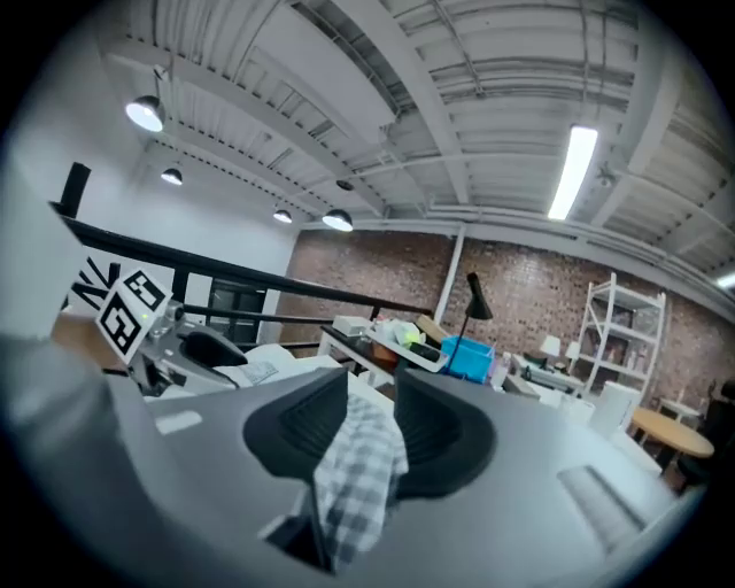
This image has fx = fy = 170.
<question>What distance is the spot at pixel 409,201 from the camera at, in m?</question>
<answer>About 3.358 metres.</answer>
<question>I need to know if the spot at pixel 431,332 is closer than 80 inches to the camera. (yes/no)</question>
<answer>Yes.</answer>
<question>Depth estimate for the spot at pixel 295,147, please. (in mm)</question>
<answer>About 2064 millimetres.</answer>
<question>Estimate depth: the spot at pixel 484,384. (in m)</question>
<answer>About 0.744 metres.</answer>
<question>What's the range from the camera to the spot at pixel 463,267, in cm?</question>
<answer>About 265.8 centimetres.</answer>
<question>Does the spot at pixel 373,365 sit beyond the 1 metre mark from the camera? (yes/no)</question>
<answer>No.</answer>
